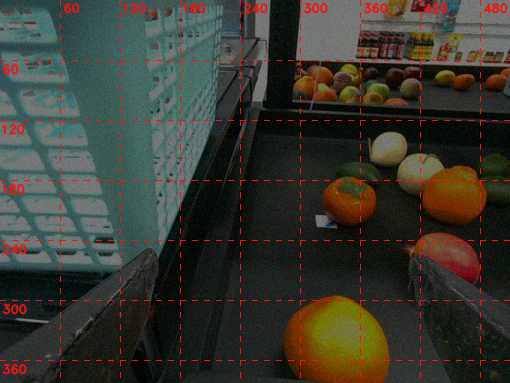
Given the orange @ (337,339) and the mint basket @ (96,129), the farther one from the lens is the orange.
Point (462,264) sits 40.6 cm from the camera.
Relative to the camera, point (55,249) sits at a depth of 20.3 cm.
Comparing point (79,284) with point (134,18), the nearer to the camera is point (134,18).
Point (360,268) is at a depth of 49.1 cm.
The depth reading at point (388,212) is 61.8 cm.
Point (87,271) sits 21.6 cm from the camera.
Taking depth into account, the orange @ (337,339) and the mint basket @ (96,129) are 25.9 cm apart.
